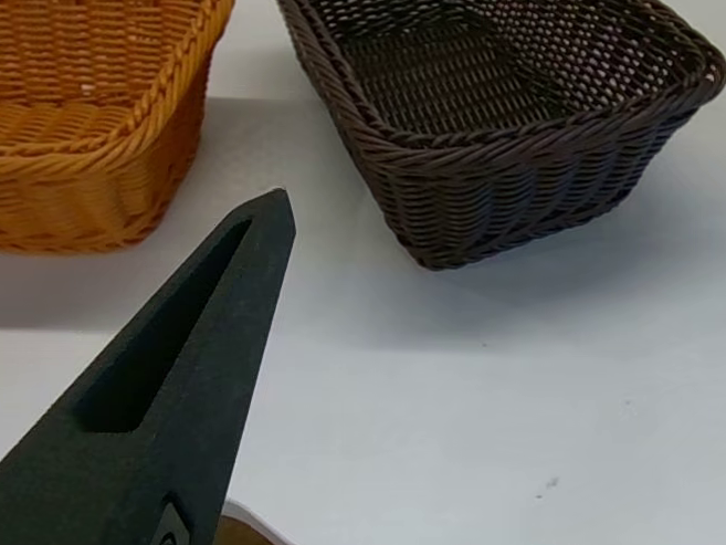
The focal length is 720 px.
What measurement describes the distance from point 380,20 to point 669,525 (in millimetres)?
420

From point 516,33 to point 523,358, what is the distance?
0.28m

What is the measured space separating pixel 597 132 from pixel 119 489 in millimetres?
283

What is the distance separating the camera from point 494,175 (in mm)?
323

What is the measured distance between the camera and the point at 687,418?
1.014ft

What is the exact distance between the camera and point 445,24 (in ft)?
1.83

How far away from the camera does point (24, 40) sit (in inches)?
20.71

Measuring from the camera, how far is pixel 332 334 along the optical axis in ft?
1.23

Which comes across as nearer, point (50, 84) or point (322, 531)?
point (322, 531)

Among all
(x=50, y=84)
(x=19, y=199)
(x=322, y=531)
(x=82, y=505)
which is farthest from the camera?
(x=50, y=84)

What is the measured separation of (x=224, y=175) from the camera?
18.82 inches

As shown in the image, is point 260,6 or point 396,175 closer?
point 396,175

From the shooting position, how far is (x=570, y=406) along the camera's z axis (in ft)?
1.06

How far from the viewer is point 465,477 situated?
12.07 inches

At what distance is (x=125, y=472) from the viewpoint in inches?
3.10

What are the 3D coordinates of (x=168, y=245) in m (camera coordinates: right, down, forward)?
(-0.108, -0.016, 0.436)

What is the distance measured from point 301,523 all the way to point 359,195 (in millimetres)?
211

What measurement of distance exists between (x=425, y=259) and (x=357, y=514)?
14.1cm

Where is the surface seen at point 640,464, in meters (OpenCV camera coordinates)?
(0.120, 0.084, 0.298)

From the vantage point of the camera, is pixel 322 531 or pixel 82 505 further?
pixel 322 531

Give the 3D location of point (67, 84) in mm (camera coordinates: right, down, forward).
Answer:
(-201, -132, 537)

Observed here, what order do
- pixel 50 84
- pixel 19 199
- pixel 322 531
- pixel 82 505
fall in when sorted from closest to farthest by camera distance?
pixel 82 505, pixel 322 531, pixel 19 199, pixel 50 84

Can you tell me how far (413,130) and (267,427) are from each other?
22.7cm
